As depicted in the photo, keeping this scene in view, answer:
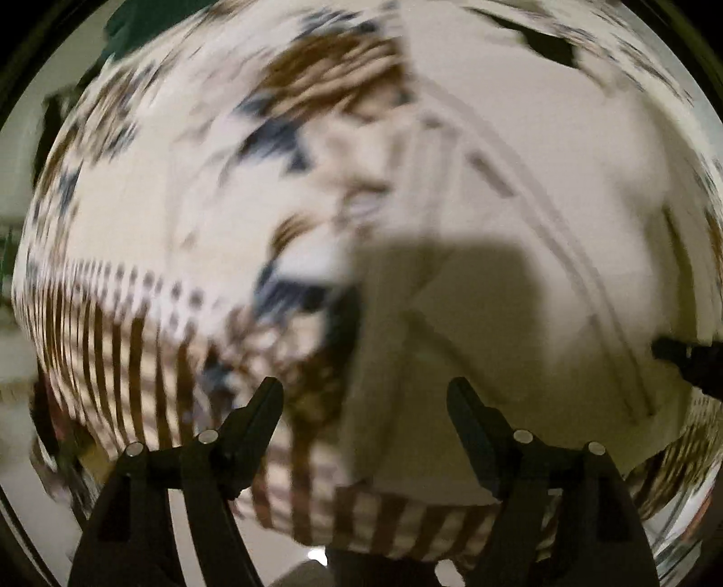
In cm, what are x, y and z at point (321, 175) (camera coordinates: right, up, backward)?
(-2.9, 8.5, -16.8)

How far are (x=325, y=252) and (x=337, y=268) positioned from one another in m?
0.013

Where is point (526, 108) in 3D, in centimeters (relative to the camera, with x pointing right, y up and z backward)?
(14.0, 17.1, -16.5)

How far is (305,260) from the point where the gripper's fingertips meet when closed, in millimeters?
79

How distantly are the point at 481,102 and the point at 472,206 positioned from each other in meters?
0.107

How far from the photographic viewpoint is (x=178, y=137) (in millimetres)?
191

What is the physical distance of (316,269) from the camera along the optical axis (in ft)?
0.535

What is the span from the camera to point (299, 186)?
6.64 inches

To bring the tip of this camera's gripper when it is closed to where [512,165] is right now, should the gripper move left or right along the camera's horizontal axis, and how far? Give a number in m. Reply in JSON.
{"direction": "right", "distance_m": 0.106}

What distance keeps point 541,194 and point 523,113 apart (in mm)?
84

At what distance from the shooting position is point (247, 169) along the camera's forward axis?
0.172 meters

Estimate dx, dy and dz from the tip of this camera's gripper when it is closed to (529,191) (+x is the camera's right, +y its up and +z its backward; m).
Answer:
(0.117, 0.115, -0.028)

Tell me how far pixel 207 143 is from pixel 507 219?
0.800 ft

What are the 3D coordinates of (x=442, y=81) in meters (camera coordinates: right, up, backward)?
(0.065, 0.188, -0.170)

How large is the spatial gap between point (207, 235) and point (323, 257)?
90 mm

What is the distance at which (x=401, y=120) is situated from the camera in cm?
16.6

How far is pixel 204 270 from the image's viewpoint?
0.557 feet

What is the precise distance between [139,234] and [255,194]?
12.8 centimetres

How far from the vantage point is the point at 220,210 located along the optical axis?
0.171 m

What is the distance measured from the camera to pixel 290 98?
177 millimetres

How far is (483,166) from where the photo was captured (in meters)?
0.161
